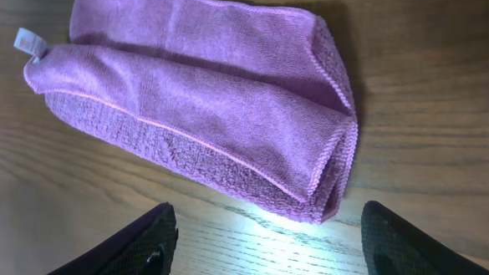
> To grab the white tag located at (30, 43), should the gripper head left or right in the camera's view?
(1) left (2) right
1
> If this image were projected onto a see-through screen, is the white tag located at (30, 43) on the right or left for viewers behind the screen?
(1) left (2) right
2
